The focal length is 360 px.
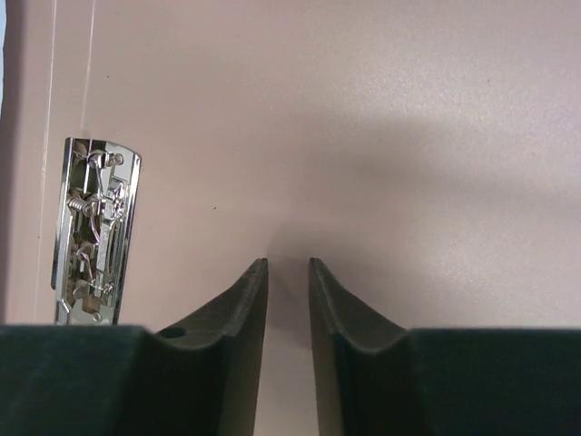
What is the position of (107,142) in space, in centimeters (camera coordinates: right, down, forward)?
(-8.7, -3.8, 16.9)

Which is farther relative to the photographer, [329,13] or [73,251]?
[73,251]

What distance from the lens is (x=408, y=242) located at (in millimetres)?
141

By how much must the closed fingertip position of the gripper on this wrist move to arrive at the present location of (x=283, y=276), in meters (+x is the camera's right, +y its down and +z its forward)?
(-0.002, 0.005, 0.009)

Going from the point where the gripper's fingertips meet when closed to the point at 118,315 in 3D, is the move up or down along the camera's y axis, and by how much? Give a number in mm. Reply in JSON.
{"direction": "down", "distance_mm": 31}

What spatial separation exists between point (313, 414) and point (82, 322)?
0.444 feet

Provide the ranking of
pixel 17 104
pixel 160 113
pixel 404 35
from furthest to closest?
pixel 17 104
pixel 160 113
pixel 404 35

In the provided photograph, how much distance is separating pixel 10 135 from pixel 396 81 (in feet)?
0.635

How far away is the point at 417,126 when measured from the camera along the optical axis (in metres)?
0.132

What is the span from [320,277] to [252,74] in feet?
0.281

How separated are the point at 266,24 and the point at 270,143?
0.046 m

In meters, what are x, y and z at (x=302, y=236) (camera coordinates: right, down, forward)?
(0.005, 0.006, 0.152)

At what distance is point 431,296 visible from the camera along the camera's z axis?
0.469 ft

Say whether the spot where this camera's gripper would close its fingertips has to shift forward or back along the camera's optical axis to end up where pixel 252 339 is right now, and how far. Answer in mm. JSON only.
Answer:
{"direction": "back", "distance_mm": 39}

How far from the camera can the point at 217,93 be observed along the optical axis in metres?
0.150

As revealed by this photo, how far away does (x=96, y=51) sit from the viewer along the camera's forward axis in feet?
0.531

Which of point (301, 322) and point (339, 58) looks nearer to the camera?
point (339, 58)

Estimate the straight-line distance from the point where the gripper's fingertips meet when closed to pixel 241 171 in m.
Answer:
0.046

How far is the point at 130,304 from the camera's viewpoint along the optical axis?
0.607ft

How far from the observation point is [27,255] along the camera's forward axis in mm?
198

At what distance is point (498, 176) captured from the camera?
0.128 metres

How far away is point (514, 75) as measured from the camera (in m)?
0.121

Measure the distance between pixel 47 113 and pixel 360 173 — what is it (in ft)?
0.514

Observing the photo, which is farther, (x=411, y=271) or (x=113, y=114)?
(x=113, y=114)

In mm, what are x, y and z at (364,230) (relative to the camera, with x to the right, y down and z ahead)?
(30, 3, 144)

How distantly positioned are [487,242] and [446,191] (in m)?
0.025

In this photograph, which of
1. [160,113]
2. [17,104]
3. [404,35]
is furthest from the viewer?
[17,104]
